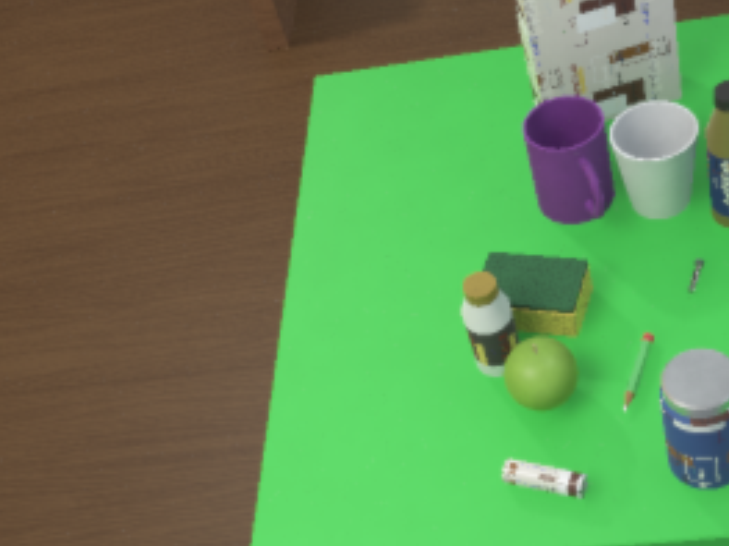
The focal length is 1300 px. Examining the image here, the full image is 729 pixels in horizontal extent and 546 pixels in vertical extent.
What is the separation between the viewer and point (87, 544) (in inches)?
85.77

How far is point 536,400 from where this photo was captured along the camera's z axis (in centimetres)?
111.7

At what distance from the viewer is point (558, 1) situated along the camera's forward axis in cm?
127.0

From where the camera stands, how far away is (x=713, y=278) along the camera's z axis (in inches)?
47.39

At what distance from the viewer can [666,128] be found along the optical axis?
1265 millimetres

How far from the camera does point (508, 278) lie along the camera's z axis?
1.21m
